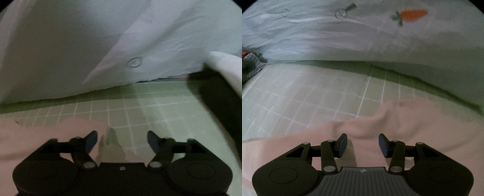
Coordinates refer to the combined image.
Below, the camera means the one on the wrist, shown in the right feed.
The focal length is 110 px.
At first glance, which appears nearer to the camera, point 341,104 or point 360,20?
point 360,20

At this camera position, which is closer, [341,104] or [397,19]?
[397,19]

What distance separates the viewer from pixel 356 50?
222mm

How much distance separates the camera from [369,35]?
185 mm

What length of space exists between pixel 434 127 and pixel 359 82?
0.21 m

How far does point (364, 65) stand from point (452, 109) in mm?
300

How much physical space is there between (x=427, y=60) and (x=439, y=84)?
87 millimetres

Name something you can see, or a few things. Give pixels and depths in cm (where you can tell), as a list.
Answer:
- striped cloth (249,66)
- pink garment (416,120): 22.9 cm

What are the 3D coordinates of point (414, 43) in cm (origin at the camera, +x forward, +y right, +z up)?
(17.6, 9.7, 12.8)

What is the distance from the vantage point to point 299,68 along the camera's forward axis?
0.997 feet

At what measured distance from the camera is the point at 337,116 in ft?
0.72

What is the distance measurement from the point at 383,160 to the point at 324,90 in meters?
0.20

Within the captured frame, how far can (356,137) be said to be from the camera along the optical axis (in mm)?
197

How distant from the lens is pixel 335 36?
19.8 cm

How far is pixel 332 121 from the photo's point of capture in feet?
0.69

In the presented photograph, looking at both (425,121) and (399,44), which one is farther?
(425,121)

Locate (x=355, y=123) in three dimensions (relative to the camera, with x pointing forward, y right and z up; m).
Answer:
(0.212, -0.017, -0.026)

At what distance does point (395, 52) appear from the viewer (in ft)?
0.68
